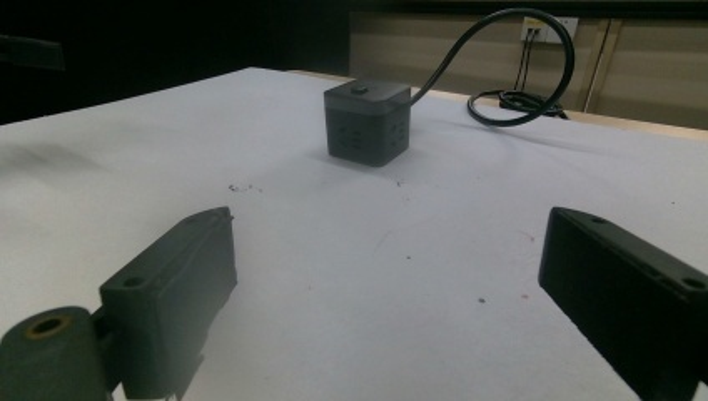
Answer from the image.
How far does pixel <685, 186> lie from the point of view of this shot? Measure in cm.
about 26.3 centimeters

What's the depth to pixel <293, 141>? Measure in cm.
about 36.6 centimeters

How far does pixel <288, 216> lie from the point of view of this shot? Measure in cm.
about 24.9 centimeters

How far is pixel <338, 208> from pixel <685, 186>? Measure in cm.
about 25.4 centimeters

